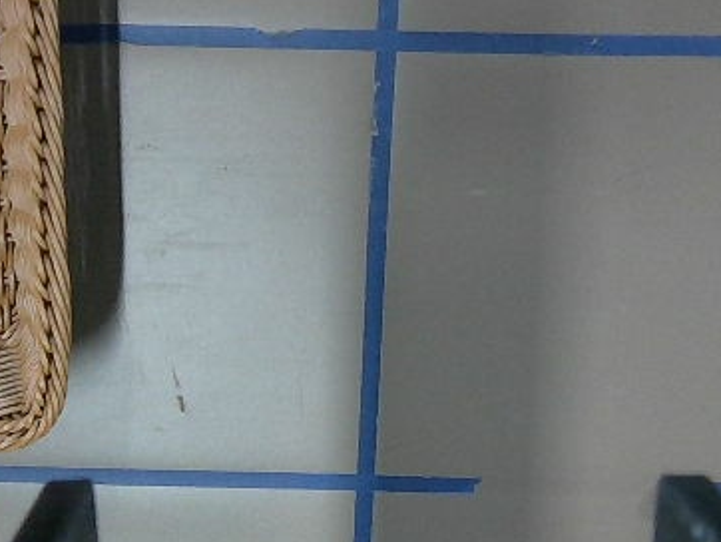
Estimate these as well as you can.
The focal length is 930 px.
The range from the camera to the point at (502, 256) is 48.5 centimetres.
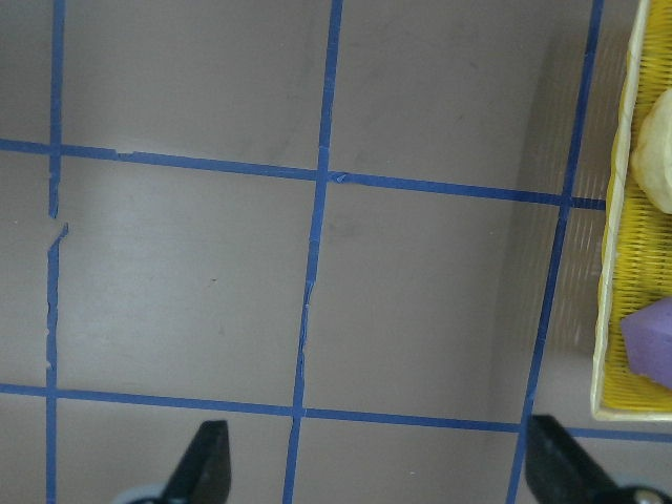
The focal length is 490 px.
The range from the camera to the point at (59, 351) is 47.4 centimetres.
